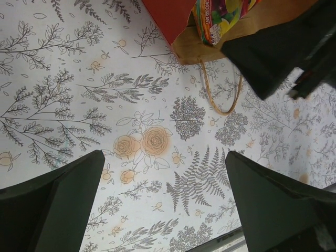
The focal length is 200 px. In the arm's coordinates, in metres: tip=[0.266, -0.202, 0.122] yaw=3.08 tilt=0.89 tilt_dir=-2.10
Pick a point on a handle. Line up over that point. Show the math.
Handle: at (225, 113)
Spot straight below the gripper: (120, 135)
Gap right in the image ≈ 0.170 m
Gap up in the image ≈ 0.025 m
Image right, in the arm's axes = (cos(yaw), sin(yaw)) = (cos(3.08), sin(3.08)) = (-0.998, 0.062)
Image up, in the arm's axes = (-sin(yaw), cos(yaw)) = (-0.062, -0.998)
Move = gap right × image right + gap up × image up = 0.170 × (-0.998, 0.062) + 0.025 × (-0.062, -0.998) = (-0.171, -0.014) m
New position = tip + move = (0.266, -0.202) + (-0.171, -0.014) = (0.095, -0.216) m
Distance to move = √((-0.171)² + (-0.014)²) = 0.172 m
Lined up already (within 0.02 m)? 0.172 ≥ 0.02, so no
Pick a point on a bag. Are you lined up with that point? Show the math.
Bag: at (168, 16)
Spot straight below the gripper: (120, 135)
Gap right in the image ≈ 0.019 m
Gap up in the image ≈ 0.110 m
Image right, in the arm's axes = (cos(yaw), sin(yaw)) = (cos(3.08), sin(3.08)) = (-0.998, 0.062)
Image up, in the arm's axes = (-sin(yaw), cos(yaw)) = (-0.062, -0.998)
Move = gap right × image right + gap up × image up = 0.019 × (-0.998, 0.062) + 0.110 × (-0.062, -0.998) = (-0.026, -0.109) m
New position = tip + move = (0.266, -0.202) + (-0.026, -0.109) = (0.240, -0.311) m
Distance to move = √((-0.026)² + (-0.109)²) = 0.112 m
Lined up (within 0.02 m)? 0.112 ≥ 0.02, so no
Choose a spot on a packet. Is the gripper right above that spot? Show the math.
Packet: at (218, 18)
Spot straight below the gripper: (120, 135)
Gap right in the image ≈ 0.115 m
Gap up in the image ≈ 0.144 m
Image right, in the arm's axes = (cos(yaw), sin(yaw)) = (cos(3.08), sin(3.08)) = (-0.998, 0.062)
Image up, in the arm's axes = (-sin(yaw), cos(yaw)) = (-0.062, -0.998)
Move = gap right × image right + gap up × image up = 0.115 × (-0.998, 0.062) + 0.144 × (-0.062, -0.998) = (-0.124, -0.137) m
New position = tip + move = (0.266, -0.202) + (-0.124, -0.137) = (0.142, -0.339) m
Distance to move = √((-0.124)² + (-0.137)²) = 0.185 m
Lined up (within 0.02 m)? 0.185 ≥ 0.02, so no
